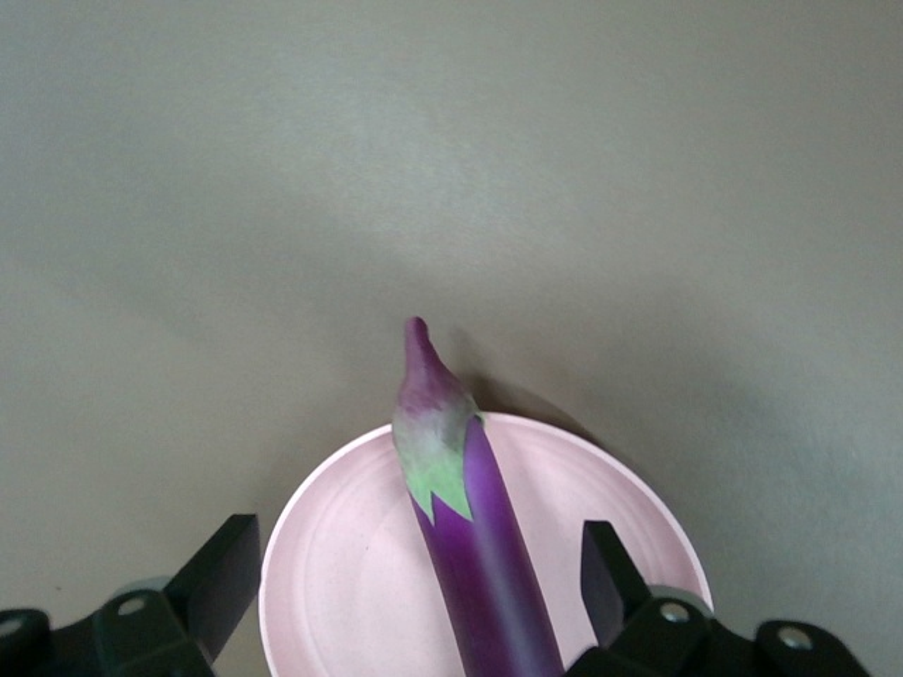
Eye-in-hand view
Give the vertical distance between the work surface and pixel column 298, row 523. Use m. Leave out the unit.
0.022

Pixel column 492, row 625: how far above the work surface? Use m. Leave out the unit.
0.073

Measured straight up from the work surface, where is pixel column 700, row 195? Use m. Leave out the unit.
0.000

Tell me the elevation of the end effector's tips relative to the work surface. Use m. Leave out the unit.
0.093

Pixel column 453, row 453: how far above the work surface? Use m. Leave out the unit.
0.064

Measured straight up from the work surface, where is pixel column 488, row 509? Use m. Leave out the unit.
0.065

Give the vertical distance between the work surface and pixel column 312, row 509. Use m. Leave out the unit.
0.018

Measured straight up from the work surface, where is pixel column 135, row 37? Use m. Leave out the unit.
0.000

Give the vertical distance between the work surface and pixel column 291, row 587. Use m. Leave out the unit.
0.019

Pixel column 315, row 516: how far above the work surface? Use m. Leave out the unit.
0.015

